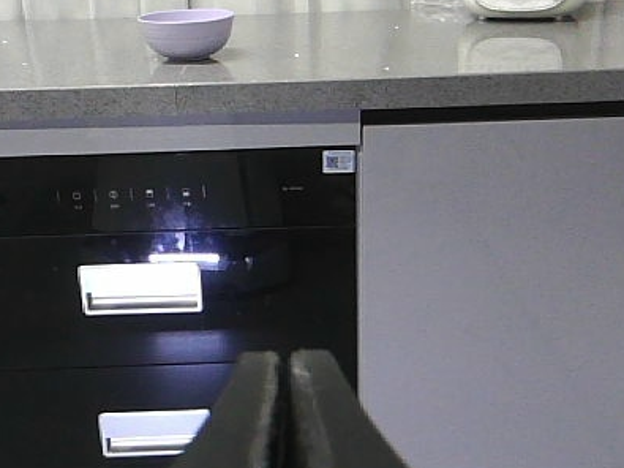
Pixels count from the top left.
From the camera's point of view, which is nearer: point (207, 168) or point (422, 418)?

point (207, 168)

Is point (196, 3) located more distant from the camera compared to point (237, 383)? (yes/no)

Yes.

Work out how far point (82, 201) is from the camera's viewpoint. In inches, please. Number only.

39.9

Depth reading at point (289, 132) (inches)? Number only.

38.7

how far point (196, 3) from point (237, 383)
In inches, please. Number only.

60.1

